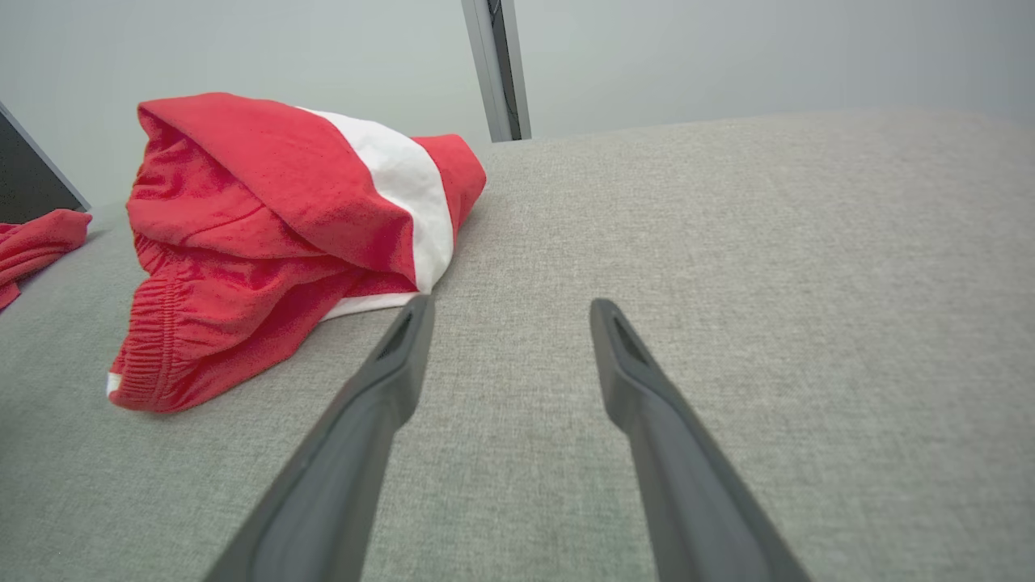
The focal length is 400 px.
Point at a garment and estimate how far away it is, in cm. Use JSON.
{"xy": [300, 208], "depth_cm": 16.4}
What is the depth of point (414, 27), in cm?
59.6
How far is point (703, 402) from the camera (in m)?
0.143
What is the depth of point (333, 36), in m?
0.613
